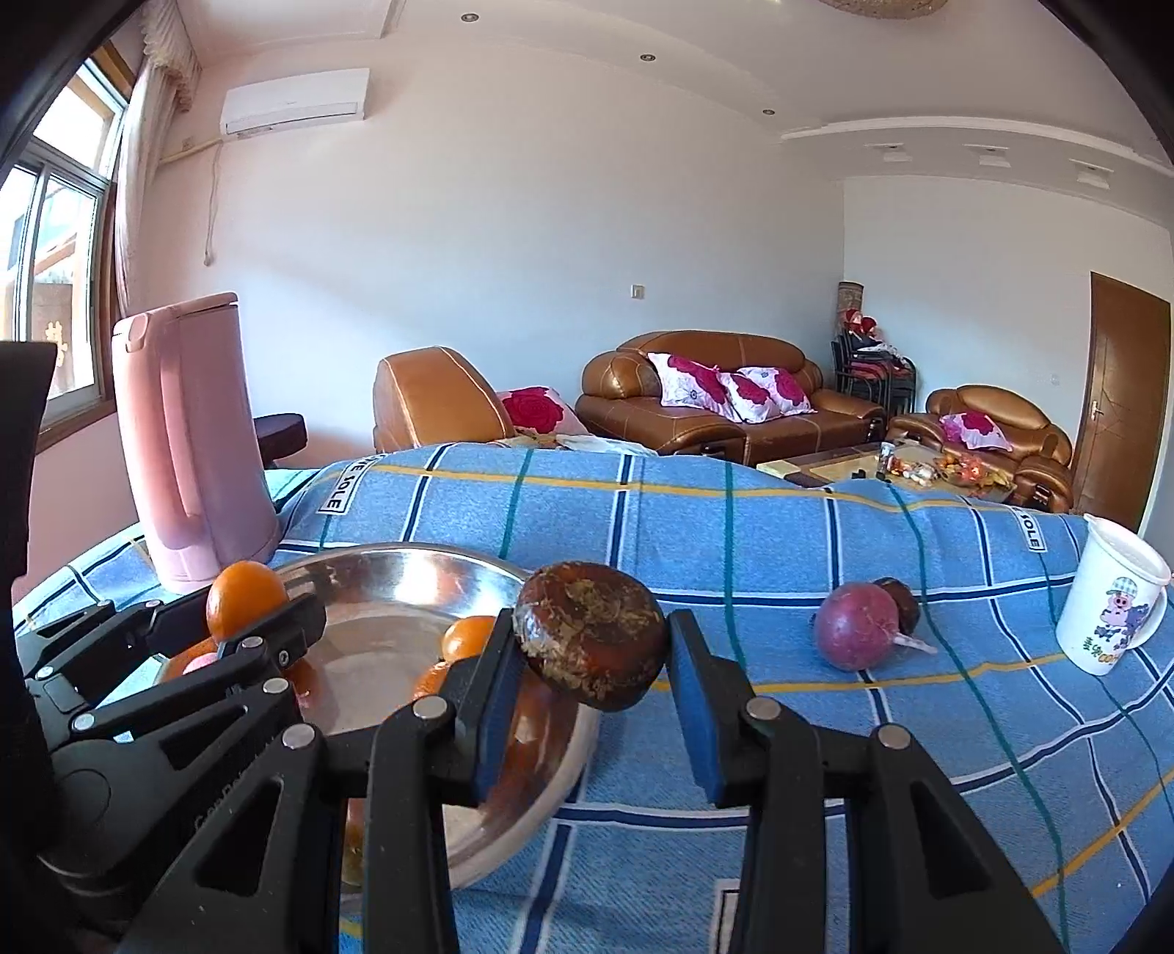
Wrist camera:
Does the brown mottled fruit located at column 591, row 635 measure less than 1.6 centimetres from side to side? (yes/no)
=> No
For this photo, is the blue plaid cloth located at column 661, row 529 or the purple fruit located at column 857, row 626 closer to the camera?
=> The purple fruit
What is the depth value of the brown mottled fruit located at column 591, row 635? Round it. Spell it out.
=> Ten centimetres
